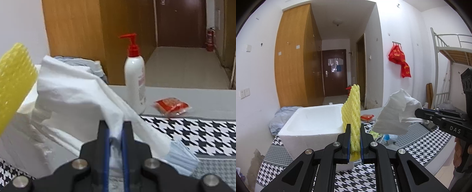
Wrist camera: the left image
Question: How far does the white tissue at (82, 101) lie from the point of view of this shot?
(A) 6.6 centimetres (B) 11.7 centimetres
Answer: B

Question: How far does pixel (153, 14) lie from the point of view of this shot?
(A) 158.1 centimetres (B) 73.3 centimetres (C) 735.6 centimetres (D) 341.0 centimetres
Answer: D

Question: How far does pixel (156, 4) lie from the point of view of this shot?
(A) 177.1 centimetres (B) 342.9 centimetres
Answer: B

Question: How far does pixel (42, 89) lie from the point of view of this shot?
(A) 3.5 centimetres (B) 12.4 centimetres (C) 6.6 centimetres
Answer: B

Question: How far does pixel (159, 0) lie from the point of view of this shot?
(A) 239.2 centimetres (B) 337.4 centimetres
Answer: B

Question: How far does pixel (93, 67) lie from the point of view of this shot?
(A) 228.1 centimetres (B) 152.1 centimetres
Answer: B

